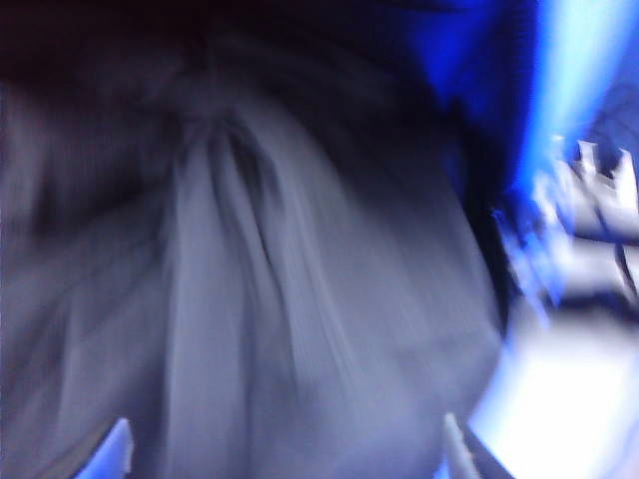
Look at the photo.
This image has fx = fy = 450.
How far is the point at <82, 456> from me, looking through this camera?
Approx. 7.9 cm.
